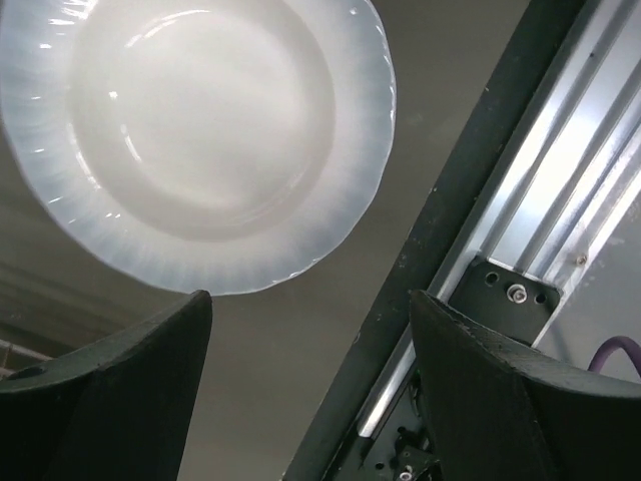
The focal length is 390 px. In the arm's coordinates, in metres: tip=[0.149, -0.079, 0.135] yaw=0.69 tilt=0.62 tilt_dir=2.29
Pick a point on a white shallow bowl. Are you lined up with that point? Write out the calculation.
White shallow bowl: pixel (203, 140)
Where the gripper would land, going straight down: (315, 242)
Gap right in the picture ≈ -0.069 m
Gap up in the picture ≈ 0.057 m
Picture right, in the arm's axes = (cos(yaw), sin(yaw)) = (cos(0.69), sin(0.69)) = (0.771, 0.637)
Picture up, in the arm's axes = (-sin(yaw), cos(yaw)) = (-0.637, 0.771)
Move = gap right × picture right + gap up × picture up = -0.069 × (0.771, 0.637) + 0.057 × (-0.637, 0.771) = (-0.090, 0.000) m
Goal = tip + move = (0.149, -0.079) + (-0.090, 0.000) = (0.059, -0.079) m
Distance to move = √((-0.090)² + 0.000²) = 0.090 m
Lined up (within 0.02 m)? 0.090 ≥ 0.02, so no
